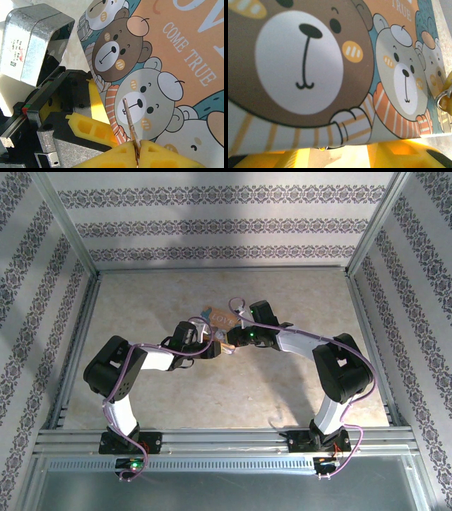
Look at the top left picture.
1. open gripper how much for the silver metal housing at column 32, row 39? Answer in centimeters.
approximately 3.8cm
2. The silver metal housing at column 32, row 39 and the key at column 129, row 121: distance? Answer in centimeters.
approximately 6.8cm
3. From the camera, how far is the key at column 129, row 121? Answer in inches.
approximately 4.0in
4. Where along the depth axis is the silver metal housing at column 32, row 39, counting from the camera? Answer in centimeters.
approximately 8.7cm
